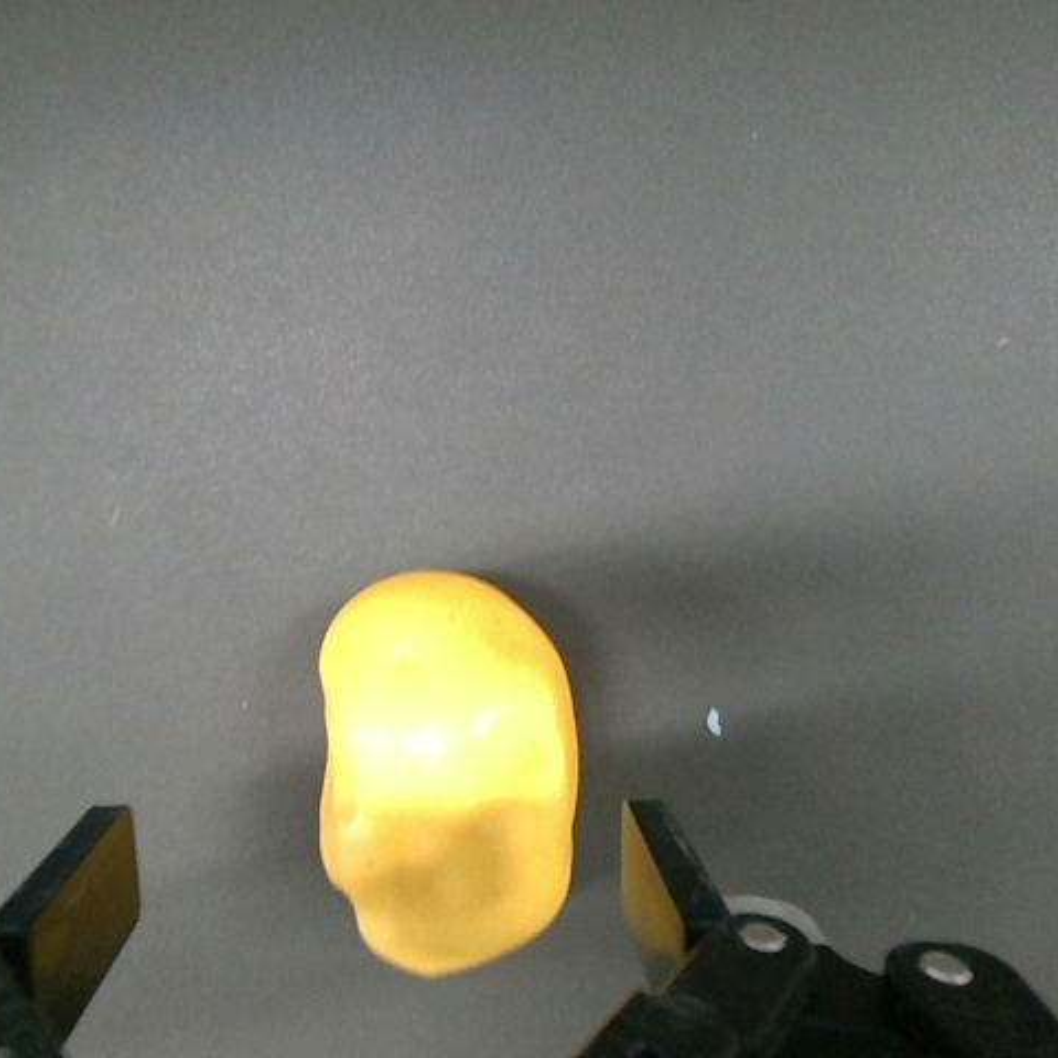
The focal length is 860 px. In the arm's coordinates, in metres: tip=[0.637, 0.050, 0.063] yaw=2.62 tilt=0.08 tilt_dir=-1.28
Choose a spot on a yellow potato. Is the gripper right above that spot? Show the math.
Yellow potato: pixel (452, 728)
Where the gripper would land: (396, 819)
Error right in the image ≈ 0.013 m
Error up in the image ≈ 0.020 m
Image right, in the arm's axes = (cos(yaw), sin(yaw)) = (cos(2.62), sin(2.62)) = (-0.867, 0.498)
Image up, in the arm's axes = (-sin(yaw), cos(yaw)) = (-0.498, -0.867)
Move = error right · image right + error up · image up = 0.013 · (-0.867, 0.498) + 0.020 · (-0.498, -0.867) = (-0.021, -0.011) m
Goal = tip + move = (0.637, 0.050) + (-0.021, -0.011) = (0.616, 0.039) m
Length of the move = √((-0.021)² + (-0.011)²) = 0.024 m
Lined up (within 0.02 m)? 0.024 ≥ 0.02, so no
